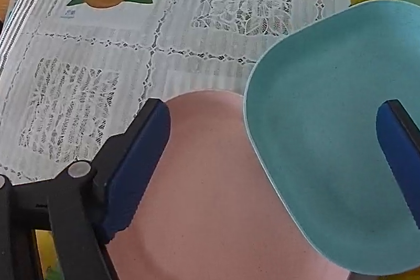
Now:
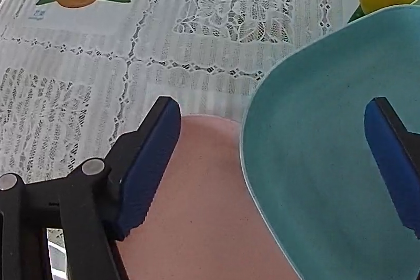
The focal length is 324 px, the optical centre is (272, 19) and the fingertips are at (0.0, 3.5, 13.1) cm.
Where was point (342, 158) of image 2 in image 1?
[331, 126]
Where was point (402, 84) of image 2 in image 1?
[382, 66]
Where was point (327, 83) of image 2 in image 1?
[316, 62]
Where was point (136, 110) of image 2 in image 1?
[157, 92]
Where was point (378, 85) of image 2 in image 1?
[360, 67]
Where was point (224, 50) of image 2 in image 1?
[233, 41]
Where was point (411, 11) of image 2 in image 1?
[390, 4]
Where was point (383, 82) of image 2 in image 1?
[364, 64]
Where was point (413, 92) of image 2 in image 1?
[392, 73]
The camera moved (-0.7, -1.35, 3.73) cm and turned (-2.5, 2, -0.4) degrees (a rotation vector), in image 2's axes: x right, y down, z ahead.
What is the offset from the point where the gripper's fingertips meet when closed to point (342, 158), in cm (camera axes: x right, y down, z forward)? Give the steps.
In image 1: (331, 126)
Lens distortion: too large to triangulate
Estimated depth ≈ 14.3 cm
Right of the camera ≈ 3.4 cm
Down from the camera ≈ 6.7 cm
Offset = (right, down, depth) − fingertips = (3.4, 6.7, 14.3) − (0.0, 3.5, 13.1) = (3.4, 3.2, 1.2) cm
Would closing now pinch that exact spot? no
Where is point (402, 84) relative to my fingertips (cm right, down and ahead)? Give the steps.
In image 1: (382, 66)
Lens distortion: too large to triangulate
Estimated depth ≈ 16.0 cm
Right of the camera ≈ 6.9 cm
Down from the camera ≈ 3.4 cm
Offset = (right, down, depth) − fingertips = (6.9, 3.4, 16.0) − (0.0, 3.5, 13.1) = (6.9, -0.1, 2.9) cm
Would closing now pinch that exact spot? no
